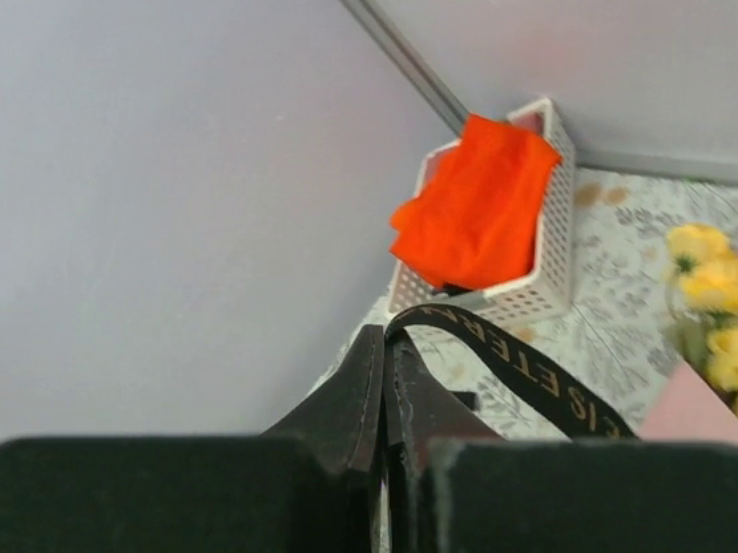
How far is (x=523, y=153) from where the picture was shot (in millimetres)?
663

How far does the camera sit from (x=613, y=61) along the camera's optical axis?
57.3 cm

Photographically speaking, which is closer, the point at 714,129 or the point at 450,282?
the point at 714,129

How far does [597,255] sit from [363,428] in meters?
0.608

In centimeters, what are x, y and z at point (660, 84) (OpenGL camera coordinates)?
(29.1, 19.2, -55.6)

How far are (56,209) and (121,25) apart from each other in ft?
0.750

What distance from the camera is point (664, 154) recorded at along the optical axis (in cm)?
64.5

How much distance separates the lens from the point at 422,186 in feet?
2.674

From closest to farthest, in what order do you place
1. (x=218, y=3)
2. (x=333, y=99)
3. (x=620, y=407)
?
(x=620, y=407) < (x=218, y=3) < (x=333, y=99)

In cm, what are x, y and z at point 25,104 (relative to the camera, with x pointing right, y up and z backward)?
(-38.3, 19.2, -64.7)

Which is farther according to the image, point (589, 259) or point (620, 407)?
point (589, 259)

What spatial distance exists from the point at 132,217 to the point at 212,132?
0.148m

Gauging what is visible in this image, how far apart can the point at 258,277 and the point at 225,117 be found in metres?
0.225

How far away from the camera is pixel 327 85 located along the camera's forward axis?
0.805 meters

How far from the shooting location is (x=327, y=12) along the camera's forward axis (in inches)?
30.60

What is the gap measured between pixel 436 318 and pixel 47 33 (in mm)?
676

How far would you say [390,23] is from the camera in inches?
31.52

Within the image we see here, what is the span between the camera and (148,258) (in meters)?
0.754

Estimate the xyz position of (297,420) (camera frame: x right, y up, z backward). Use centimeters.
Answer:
(-1.0, -2.1, -8.5)

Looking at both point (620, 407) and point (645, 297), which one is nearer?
point (620, 407)

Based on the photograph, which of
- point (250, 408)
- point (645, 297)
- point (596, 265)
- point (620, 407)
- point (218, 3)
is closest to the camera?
point (620, 407)

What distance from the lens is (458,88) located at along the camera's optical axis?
0.852 metres

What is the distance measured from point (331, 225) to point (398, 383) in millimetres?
773
